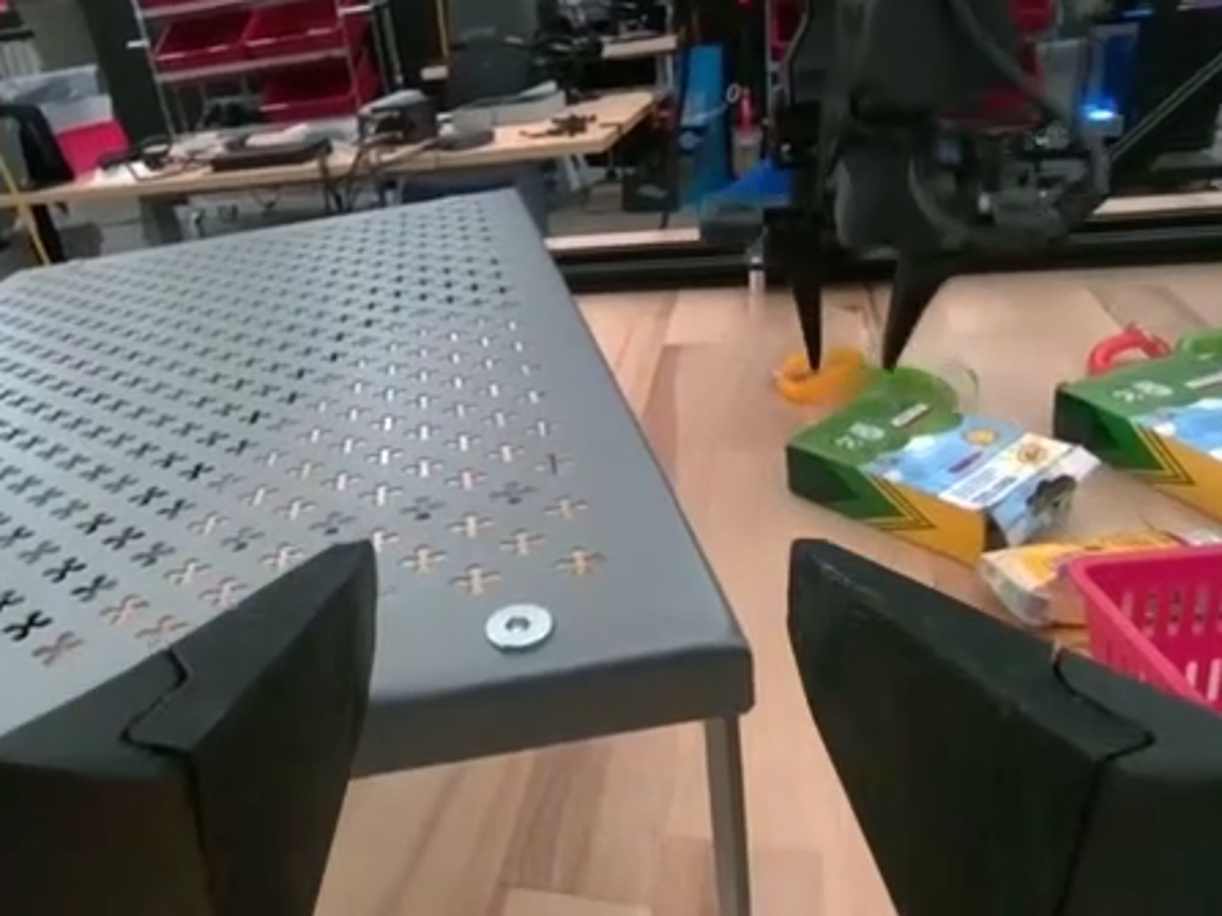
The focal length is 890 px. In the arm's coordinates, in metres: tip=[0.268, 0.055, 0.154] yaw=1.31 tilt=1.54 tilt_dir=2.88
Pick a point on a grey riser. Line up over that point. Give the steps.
Grey riser: at (258, 452)
Spot straight below the gripper: (601, 662)
Gap right in the image ≈ -0.065 m
Gap up in the image ≈ 0.077 m
Image right, in the arm's axes = (cos(yaw), sin(yaw)) = (cos(1.31), sin(1.31)) = (0.258, 0.966)
Image up, in the arm's axes = (-sin(yaw), cos(yaw)) = (-0.966, 0.258)
Move = gap right · image right + gap up · image up = -0.065 · (0.258, 0.966) + 0.077 · (-0.966, 0.258) = (-0.091, -0.043) m
New position = tip + move = (0.268, 0.055) + (-0.091, -0.043) = (0.177, 0.012) m
Length of the move = √((-0.091)² + (-0.043)²) = 0.101 m
Lined up before moving (within 0.02 m)? 0.101 ≥ 0.02, so no
